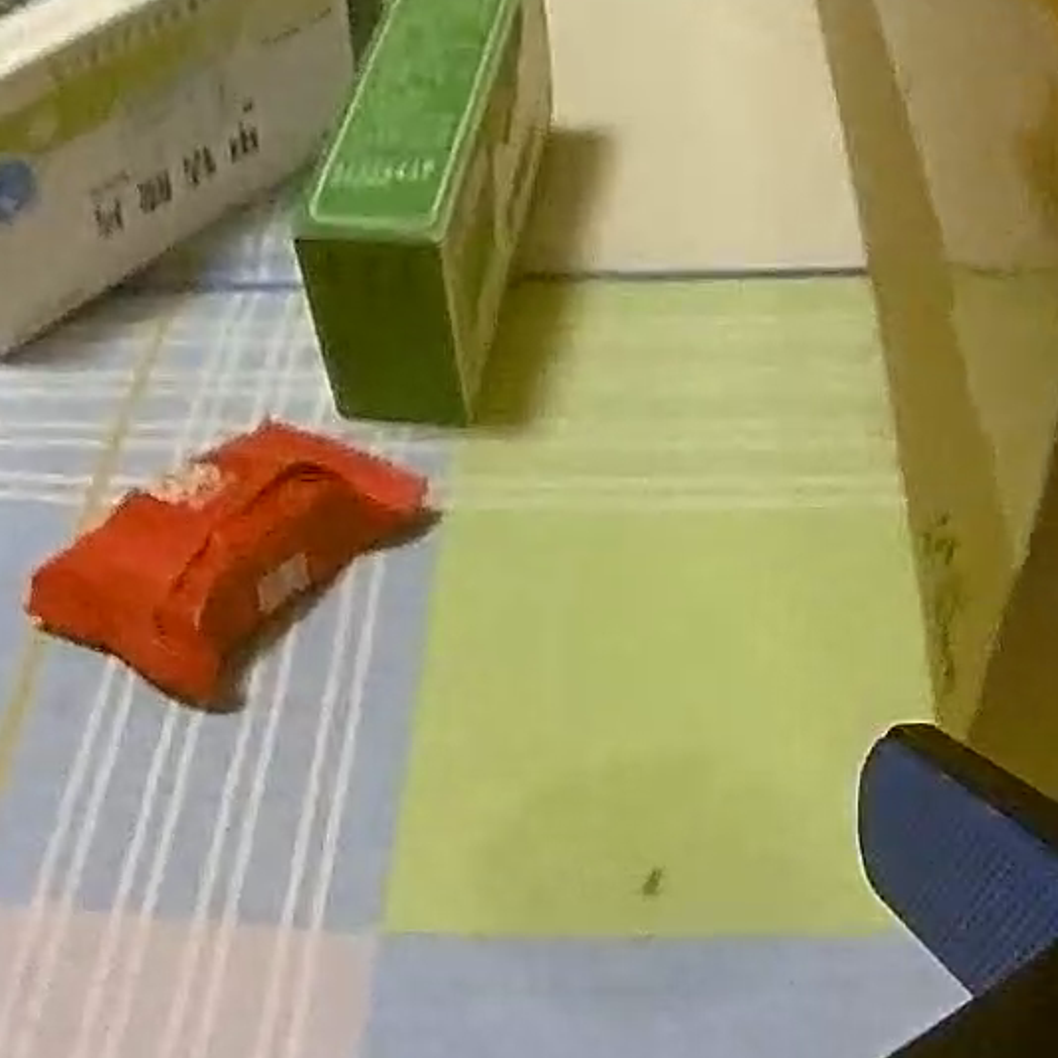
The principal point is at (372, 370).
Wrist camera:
**Question:** Give me the signed offset of the red snack packet from the camera along each of the axes x right, y down, z forward, in cm.
**Answer:** (-3.5, 3.1, 26.9)

